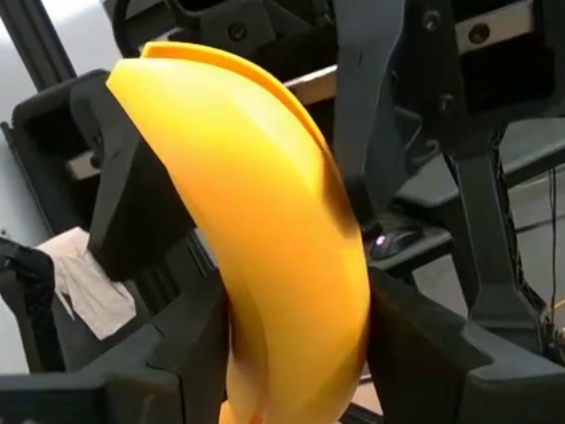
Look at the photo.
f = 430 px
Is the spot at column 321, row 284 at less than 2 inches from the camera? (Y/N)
N.
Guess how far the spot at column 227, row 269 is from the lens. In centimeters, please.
Around 8.6 centimeters.
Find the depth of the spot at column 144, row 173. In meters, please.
Around 0.113 meters.
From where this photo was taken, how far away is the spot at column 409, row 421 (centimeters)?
Around 7.7 centimeters.
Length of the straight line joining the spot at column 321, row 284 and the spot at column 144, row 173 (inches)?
Around 2.3 inches.
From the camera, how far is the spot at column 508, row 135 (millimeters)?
Around 1148 millimeters.
